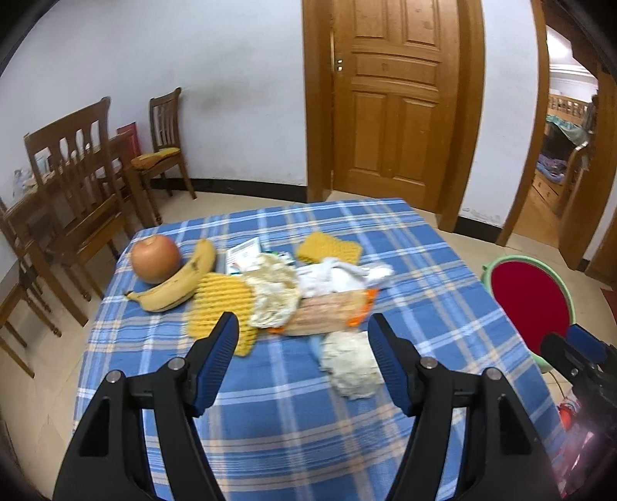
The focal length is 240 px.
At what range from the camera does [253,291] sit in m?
0.229

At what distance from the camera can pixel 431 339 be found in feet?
0.727

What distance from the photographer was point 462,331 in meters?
0.223

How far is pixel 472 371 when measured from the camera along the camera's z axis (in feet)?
0.600

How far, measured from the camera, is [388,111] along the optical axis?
1.212 meters

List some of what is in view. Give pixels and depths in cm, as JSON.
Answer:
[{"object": "bench", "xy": [270, 424], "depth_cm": 16.4}, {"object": "crumpled tissue", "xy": [351, 364], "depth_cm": 16.8}]

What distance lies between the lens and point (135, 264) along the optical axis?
9.96 inches

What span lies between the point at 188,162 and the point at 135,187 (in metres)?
0.770

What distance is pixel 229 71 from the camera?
1.118 m

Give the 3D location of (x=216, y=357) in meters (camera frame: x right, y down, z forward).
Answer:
(-0.036, 0.041, 0.084)

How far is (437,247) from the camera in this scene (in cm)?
34.3

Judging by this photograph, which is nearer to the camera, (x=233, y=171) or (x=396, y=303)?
(x=396, y=303)

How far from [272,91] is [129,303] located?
137.3 centimetres

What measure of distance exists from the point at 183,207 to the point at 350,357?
1847mm

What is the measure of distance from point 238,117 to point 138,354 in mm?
1542

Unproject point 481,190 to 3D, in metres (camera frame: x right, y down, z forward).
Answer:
(1.031, -0.375, 1.071)

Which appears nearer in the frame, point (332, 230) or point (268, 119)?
point (332, 230)
